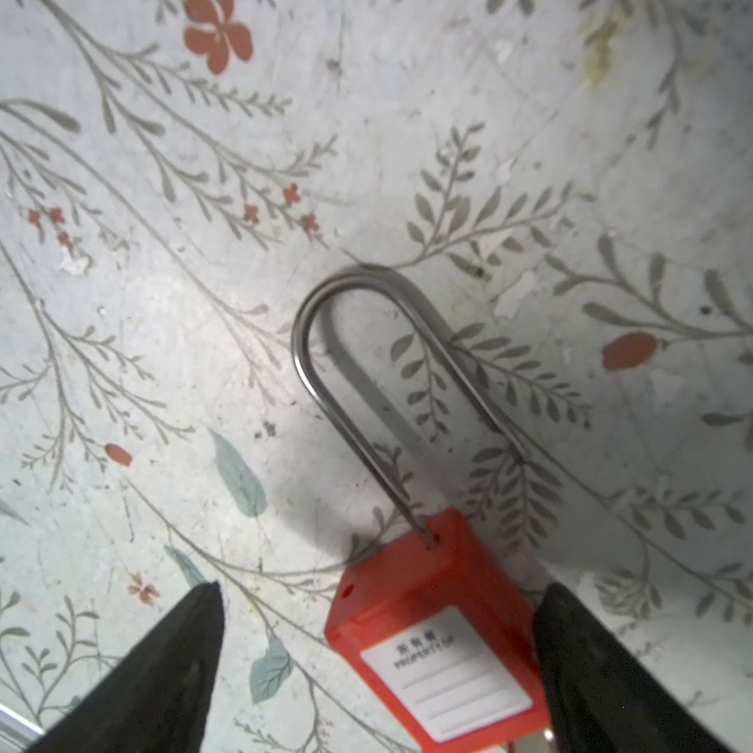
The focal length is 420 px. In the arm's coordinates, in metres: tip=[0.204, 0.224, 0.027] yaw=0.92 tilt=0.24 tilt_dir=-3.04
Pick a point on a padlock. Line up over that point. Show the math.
Padlock: at (429, 618)
Going straight down, the gripper lands at: (376, 609)
Error right in the picture ≈ 0.012 m
Error up in the picture ≈ 0.001 m
Picture right, in the arm's axes = (cos(yaw), sin(yaw)) = (cos(0.92), sin(0.92)) = (0.606, 0.796)
Picture up, in the arm's axes = (-sin(yaw), cos(yaw)) = (-0.796, 0.606)
Move = error right * picture right + error up * picture up = 0.012 * (0.606, 0.796) + 0.001 * (-0.796, 0.606) = (0.006, 0.010) m
New position = tip + move = (0.204, 0.224) + (0.006, 0.010) = (0.210, 0.234) m
Distance to move = sqrt(0.006^2 + 0.010^2) = 0.012 m
Lined up already (within 0.02 m)? 0.012 < 0.02, so yes
